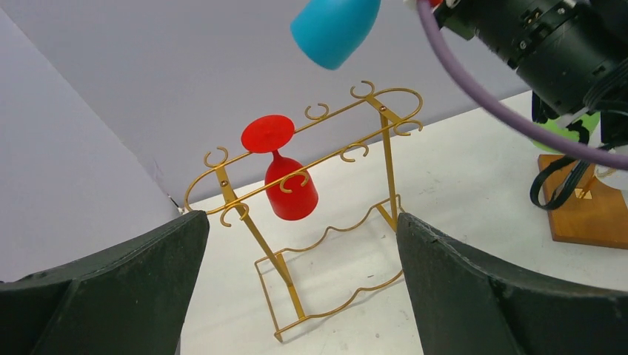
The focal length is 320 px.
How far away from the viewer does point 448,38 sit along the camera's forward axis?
0.719 meters

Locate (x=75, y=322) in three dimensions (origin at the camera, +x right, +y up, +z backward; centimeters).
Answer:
(-5.0, -3.0, -6.7)

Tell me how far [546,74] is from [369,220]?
52.4cm

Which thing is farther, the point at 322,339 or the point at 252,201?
the point at 252,201

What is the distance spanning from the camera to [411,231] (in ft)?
0.413

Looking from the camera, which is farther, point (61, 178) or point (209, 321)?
point (209, 321)

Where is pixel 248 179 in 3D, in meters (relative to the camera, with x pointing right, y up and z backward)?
(-0.172, 0.006, -0.869)

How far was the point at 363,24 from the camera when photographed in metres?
0.354

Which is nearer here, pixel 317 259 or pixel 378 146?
pixel 317 259

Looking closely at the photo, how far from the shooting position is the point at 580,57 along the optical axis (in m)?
0.197

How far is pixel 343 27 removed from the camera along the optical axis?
34.9cm

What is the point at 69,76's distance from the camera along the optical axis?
0.572 meters

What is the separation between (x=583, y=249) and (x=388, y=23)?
0.564 m

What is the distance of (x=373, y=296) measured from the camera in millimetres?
597

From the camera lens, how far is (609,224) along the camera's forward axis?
56.7 centimetres

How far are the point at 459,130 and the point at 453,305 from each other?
0.831 meters

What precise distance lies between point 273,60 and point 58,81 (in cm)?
38.5
